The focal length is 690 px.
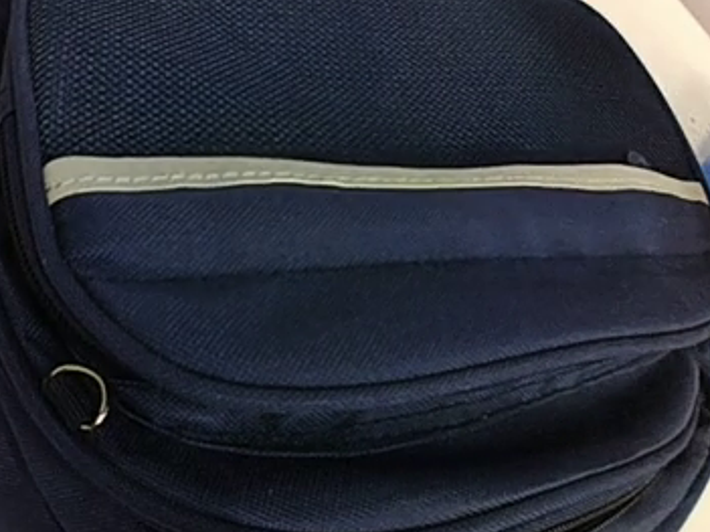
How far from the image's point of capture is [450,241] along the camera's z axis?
0.560 feet

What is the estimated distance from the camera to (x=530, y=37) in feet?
0.726

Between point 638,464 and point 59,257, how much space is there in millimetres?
157

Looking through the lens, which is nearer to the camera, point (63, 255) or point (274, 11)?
point (63, 255)

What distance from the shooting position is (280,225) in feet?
0.502

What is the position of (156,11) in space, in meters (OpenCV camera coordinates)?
(-0.051, -0.067, 0.166)

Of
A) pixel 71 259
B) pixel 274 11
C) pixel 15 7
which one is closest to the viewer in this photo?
pixel 71 259

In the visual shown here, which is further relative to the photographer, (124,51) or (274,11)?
(274,11)

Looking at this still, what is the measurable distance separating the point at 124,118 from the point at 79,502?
0.298ft

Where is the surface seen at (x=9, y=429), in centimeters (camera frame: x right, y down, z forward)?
(-8.7, 4.2, 15.6)

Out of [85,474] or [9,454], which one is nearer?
[85,474]

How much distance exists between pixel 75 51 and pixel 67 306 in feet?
0.216

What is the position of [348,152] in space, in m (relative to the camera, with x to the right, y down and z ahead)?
(-0.001, -0.028, 0.170)

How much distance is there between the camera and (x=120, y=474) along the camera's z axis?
0.133m

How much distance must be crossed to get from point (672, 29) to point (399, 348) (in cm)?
58.4

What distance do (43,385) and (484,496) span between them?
103mm

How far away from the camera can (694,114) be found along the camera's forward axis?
526 millimetres

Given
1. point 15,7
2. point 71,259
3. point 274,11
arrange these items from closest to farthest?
point 71,259 → point 15,7 → point 274,11

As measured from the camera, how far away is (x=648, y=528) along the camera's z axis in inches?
7.69

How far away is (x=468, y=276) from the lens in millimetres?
169

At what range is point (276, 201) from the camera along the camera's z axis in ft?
0.508

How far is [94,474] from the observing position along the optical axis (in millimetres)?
134

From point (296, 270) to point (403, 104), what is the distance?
61 millimetres
